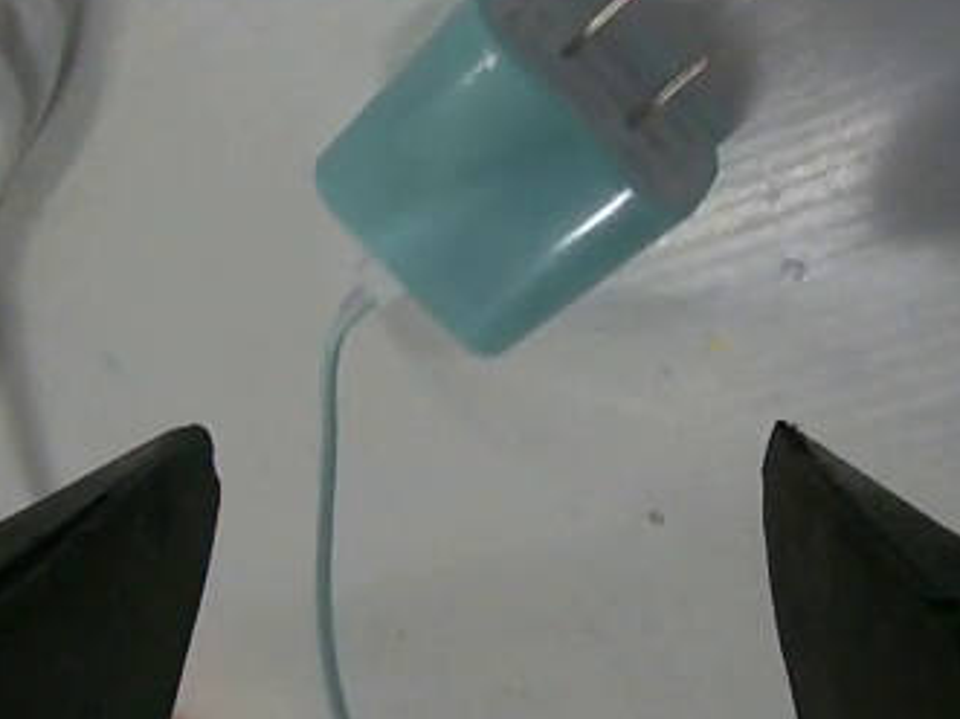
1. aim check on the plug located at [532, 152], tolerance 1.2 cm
no
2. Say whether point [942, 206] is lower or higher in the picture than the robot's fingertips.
higher
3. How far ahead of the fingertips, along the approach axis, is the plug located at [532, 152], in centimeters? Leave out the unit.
3.3
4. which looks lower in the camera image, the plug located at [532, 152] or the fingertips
the fingertips
